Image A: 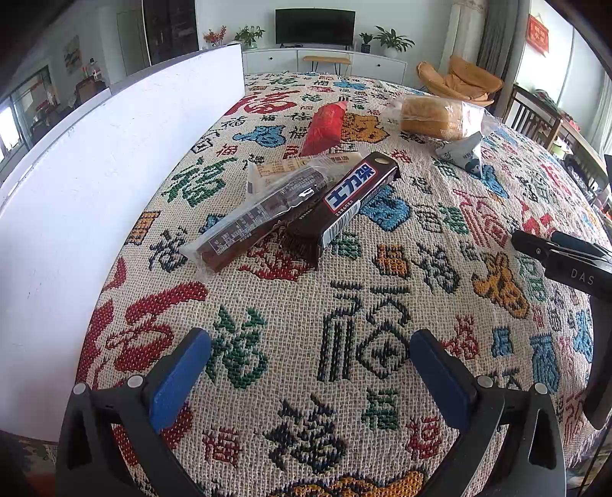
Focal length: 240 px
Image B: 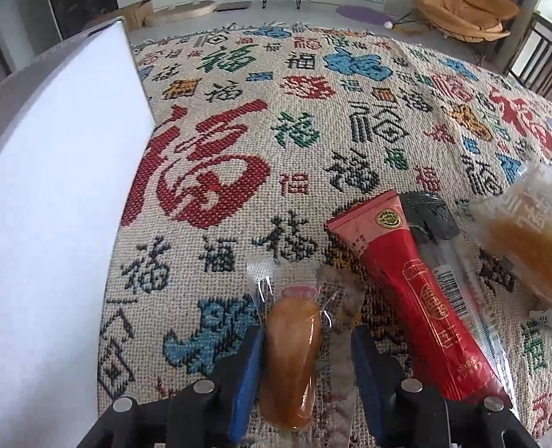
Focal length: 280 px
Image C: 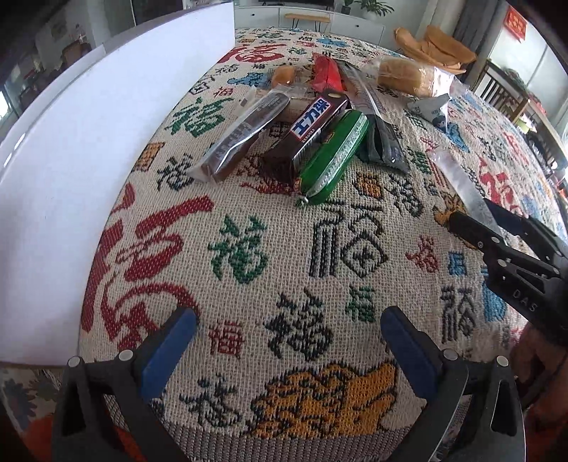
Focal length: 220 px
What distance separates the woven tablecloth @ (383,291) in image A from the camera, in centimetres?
13.0
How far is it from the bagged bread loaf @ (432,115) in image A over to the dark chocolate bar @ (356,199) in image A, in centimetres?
16.4
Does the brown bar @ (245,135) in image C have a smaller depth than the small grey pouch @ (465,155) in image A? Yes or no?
yes
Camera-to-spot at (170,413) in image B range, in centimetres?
6.1
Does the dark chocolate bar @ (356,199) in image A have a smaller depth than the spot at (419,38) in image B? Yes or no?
yes
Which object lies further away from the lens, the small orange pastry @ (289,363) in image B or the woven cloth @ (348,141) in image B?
woven cloth
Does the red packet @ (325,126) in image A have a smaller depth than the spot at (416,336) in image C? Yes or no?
no
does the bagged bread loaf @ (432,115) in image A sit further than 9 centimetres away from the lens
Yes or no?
yes
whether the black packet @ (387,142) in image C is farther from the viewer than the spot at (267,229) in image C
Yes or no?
yes
